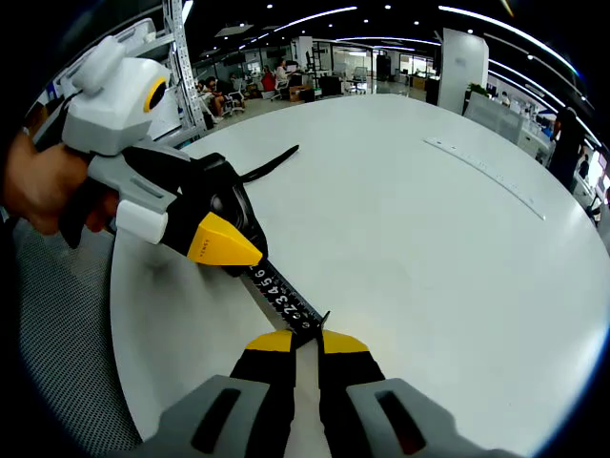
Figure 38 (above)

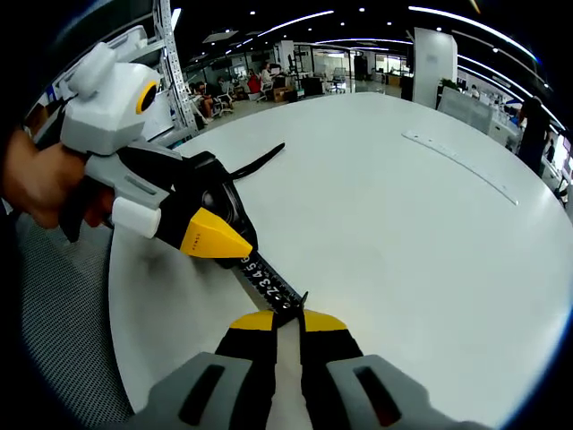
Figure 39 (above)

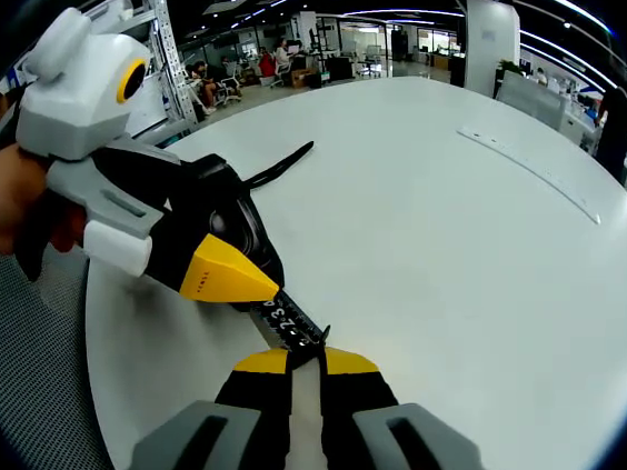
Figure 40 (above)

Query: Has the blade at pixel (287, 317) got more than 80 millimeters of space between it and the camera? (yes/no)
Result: Yes.
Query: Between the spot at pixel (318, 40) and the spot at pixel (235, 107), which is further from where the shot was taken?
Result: spot at pixel (318, 40)
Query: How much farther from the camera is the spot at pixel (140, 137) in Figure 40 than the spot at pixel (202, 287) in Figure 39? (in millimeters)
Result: 650
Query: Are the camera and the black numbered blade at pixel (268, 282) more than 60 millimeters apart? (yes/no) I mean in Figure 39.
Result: Yes.
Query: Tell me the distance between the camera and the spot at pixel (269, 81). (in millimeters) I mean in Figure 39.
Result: 3771
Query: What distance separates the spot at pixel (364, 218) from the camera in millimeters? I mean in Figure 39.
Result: 180
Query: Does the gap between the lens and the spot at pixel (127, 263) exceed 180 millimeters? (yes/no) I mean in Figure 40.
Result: No.
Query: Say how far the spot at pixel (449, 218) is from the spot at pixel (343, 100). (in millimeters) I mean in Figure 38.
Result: 614
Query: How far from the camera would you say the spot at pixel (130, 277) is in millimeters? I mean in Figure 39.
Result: 162
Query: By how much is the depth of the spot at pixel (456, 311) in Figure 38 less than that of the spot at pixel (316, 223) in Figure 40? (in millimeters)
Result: 78
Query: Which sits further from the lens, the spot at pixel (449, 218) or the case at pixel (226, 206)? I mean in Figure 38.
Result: spot at pixel (449, 218)
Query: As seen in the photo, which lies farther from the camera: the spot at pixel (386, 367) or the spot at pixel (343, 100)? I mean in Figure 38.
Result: spot at pixel (343, 100)
